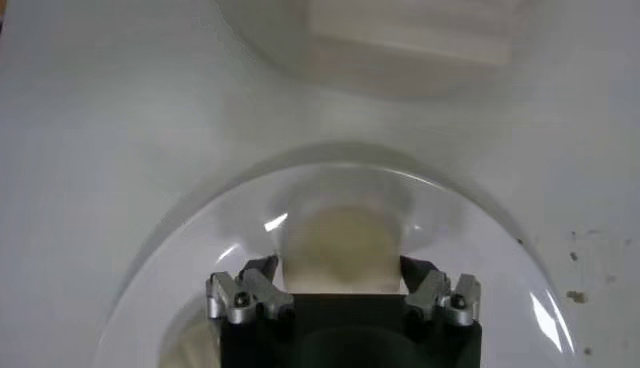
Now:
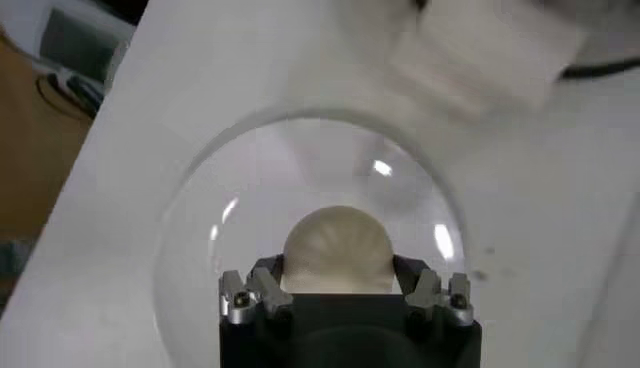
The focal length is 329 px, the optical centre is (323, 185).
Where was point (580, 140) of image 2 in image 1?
[616, 64]
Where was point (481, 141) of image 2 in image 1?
[492, 117]
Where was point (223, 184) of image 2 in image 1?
[162, 326]
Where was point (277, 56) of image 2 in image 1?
[180, 119]
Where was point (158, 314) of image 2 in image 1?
out of view
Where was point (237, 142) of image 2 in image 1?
[158, 258]
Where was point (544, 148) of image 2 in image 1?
[575, 92]
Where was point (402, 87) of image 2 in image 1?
[359, 92]
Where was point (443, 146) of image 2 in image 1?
[446, 144]
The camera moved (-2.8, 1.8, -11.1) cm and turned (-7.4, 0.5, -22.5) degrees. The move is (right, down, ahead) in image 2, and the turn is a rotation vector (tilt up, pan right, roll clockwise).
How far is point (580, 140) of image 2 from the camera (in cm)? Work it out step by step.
Match in image 1: (616, 64)
Lens distortion: small
Without the rotation = (616, 64) rotated by (7.4, -0.5, 22.5) degrees = (653, 143)
Disparity in x = 653 - 580 = 73 px
Pixels from centre = 653 - 323 = 330 px
Depth = (focal length * move right - pixels from centre * move ahead) / disparity = (329 * (-2.8) - 330 * (-11.1)) / 73 = (-921.2 - (-3663)) / 73 = 2741.8 / 73 = 37.6 cm
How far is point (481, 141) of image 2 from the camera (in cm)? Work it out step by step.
Match in image 1: (492, 117)
Lens distortion: small
Without the rotation = (492, 117) rotated by (7.4, -0.5, 22.5) degrees = (514, 145)
Disparity in x = 514 - 481 = 33 px
Pixels from centre = 514 - 323 = 191 px
Depth = (focal length * move right - pixels from centre * move ahead) / disparity = (329 * (-2.8) - 191 * (-11.1)) / 33 = (-921.2 - (-2120.1)) / 33 = 1198.9 / 33 = 36.3 cm
